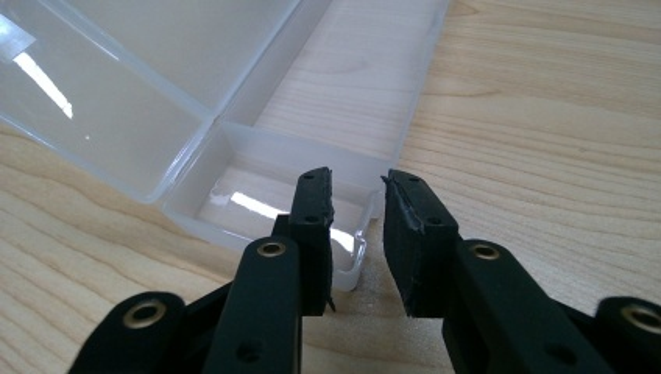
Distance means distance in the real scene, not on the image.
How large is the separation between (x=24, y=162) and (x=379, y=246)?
0.552ft

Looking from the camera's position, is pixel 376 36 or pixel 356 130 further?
pixel 376 36

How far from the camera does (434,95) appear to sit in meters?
0.160

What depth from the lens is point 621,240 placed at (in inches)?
4.66

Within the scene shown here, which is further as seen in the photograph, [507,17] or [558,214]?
[507,17]

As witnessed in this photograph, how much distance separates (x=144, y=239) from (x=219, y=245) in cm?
3.6

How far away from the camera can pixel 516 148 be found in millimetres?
142

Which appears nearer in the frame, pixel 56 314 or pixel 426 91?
pixel 56 314

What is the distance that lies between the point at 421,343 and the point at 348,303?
0.026 m

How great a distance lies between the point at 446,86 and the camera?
0.163 meters

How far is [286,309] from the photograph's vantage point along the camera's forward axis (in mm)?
55

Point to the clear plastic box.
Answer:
[258, 100]

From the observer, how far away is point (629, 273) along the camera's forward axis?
0.369ft

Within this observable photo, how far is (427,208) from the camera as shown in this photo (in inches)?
3.08

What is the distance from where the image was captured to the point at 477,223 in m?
0.126

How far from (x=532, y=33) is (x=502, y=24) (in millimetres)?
16

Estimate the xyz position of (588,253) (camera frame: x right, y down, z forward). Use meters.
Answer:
(0.090, 0.023, 0.117)

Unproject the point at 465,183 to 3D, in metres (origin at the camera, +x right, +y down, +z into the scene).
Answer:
(0.054, -0.001, 0.135)
